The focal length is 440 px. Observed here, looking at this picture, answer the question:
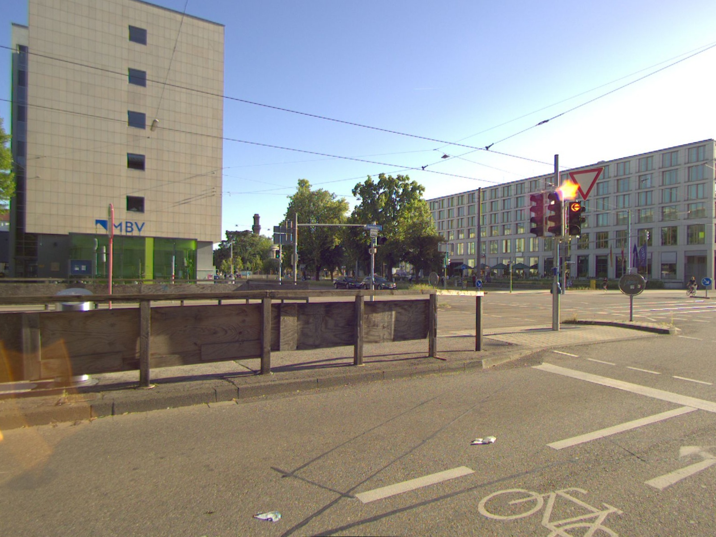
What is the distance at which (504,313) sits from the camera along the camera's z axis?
623 inches

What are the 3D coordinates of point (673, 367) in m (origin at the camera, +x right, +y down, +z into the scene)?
(5.04, 1.52, 7.05)

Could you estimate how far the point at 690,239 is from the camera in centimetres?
7214

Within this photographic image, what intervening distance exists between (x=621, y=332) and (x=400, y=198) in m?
57.4

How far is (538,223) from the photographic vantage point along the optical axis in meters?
11.4

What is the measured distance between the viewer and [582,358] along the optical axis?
303 inches

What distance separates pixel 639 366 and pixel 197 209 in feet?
120

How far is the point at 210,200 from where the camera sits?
38.7 meters

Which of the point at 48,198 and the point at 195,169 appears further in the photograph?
the point at 195,169

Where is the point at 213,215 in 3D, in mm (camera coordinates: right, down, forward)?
(-12768, -4489, 38821)

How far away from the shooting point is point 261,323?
567cm

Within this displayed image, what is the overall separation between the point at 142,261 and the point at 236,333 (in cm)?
2983

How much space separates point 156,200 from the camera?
36512 millimetres

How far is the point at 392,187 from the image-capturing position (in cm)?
6673

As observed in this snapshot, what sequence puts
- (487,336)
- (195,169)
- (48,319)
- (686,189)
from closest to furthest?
(48,319) → (487,336) → (195,169) → (686,189)

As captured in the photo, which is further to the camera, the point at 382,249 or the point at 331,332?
the point at 382,249

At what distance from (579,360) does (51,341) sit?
7774mm

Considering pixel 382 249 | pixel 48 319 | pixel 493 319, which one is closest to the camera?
pixel 48 319

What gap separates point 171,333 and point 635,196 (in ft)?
301

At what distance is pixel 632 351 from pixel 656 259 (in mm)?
82100

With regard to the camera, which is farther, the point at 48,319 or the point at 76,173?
the point at 76,173

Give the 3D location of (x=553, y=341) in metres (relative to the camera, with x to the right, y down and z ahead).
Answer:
(4.07, 1.47, 9.18)

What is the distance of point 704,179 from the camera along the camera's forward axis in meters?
70.5
